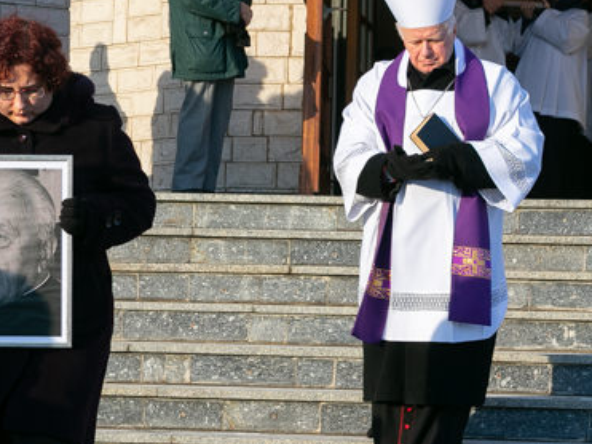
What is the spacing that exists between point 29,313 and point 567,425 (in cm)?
287

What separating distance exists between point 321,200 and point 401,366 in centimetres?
253

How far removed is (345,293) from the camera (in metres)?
8.09

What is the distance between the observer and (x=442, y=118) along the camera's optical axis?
264 inches

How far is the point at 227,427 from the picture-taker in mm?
7142

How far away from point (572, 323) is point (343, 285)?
3.65 ft

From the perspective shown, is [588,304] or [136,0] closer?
[588,304]

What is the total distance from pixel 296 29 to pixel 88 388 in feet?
25.8

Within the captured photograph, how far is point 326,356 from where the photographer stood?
7.38m

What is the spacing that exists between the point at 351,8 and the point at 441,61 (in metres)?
6.47

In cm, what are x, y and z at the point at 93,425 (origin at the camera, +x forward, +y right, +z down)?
(491, -56, 56)

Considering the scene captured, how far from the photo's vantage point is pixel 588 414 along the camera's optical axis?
6.92 metres

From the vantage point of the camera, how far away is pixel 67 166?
4.76 m

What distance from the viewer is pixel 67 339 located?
472cm

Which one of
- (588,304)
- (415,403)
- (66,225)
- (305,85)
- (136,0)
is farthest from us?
(136,0)

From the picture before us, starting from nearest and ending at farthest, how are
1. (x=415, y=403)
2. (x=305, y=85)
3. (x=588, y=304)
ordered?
(x=415, y=403) → (x=588, y=304) → (x=305, y=85)

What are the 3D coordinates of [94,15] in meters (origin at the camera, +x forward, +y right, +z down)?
(13.55, -1.52, -1.56)

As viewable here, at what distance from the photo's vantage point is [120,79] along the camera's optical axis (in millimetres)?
13365

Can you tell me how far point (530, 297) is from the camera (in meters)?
7.94

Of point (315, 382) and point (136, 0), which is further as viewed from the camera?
point (136, 0)

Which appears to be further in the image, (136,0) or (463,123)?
(136,0)

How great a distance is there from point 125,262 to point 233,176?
4180mm

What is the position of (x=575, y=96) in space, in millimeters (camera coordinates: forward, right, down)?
(12578, 1974, -884)
